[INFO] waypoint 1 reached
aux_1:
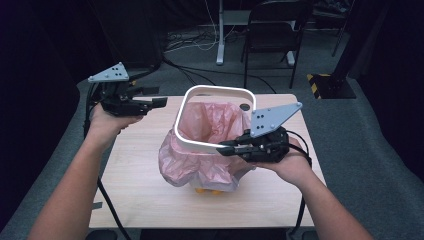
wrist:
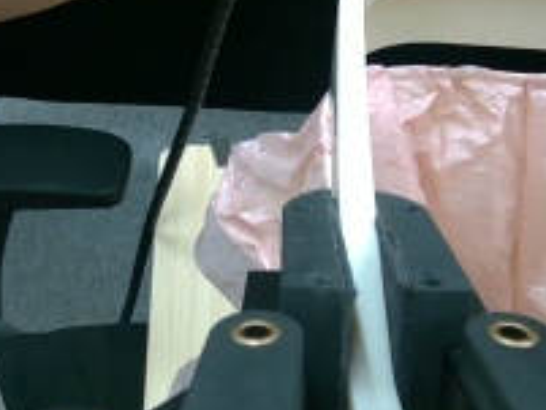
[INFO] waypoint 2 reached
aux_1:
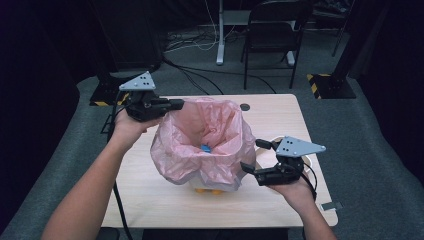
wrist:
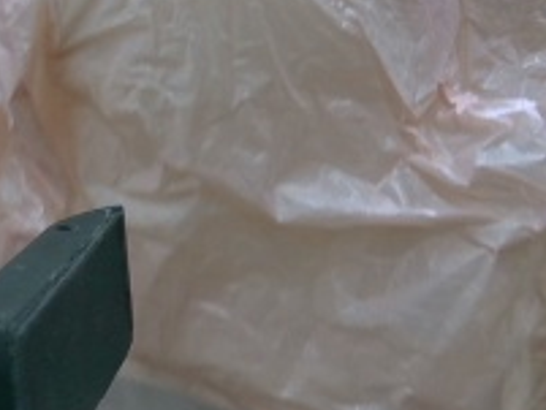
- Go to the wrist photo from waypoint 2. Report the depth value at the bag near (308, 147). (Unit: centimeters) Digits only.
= 12.0
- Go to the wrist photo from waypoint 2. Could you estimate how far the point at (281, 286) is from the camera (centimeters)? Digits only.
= 12.9
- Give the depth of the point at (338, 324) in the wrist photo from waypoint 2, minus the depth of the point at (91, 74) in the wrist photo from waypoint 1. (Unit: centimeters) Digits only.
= -131.3
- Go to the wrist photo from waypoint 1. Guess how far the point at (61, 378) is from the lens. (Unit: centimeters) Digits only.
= 53.1
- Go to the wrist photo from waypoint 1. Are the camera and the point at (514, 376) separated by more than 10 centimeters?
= No
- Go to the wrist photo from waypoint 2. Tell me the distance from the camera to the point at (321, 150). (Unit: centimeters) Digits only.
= 12.0
